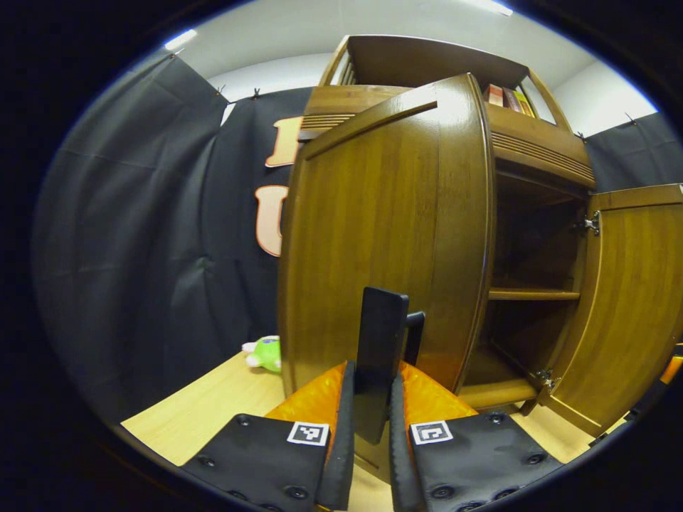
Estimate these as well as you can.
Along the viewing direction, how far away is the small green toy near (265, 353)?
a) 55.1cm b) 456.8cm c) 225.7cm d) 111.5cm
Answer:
a
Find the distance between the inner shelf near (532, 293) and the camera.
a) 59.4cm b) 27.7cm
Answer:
b
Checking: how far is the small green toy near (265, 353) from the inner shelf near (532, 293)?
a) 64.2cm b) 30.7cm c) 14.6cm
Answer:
a
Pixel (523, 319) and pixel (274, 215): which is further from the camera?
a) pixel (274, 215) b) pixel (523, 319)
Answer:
a
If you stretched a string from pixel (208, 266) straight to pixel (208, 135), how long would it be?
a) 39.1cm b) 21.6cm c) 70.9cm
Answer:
c
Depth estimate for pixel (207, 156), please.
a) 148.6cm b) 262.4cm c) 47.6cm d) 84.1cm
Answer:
d
